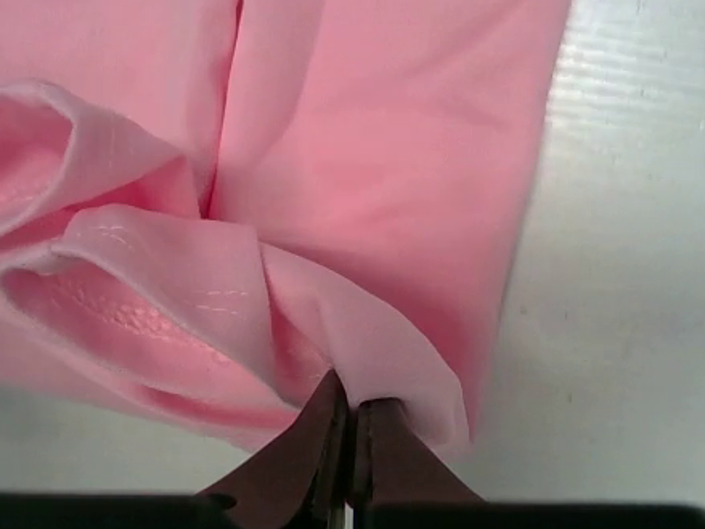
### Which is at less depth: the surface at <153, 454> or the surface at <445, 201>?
That's the surface at <445, 201>.

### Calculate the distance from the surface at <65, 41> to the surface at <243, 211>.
approx 8.9 centimeters

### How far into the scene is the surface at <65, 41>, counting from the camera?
Somewhere near 23.5 centimeters.

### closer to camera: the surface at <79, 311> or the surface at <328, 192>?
I'd say the surface at <79, 311>.

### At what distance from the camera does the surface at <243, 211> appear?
About 22.4 centimeters from the camera.

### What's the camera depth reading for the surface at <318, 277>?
13.9 centimeters, roughly.

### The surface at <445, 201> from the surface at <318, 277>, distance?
Around 8.4 centimeters, point to point.

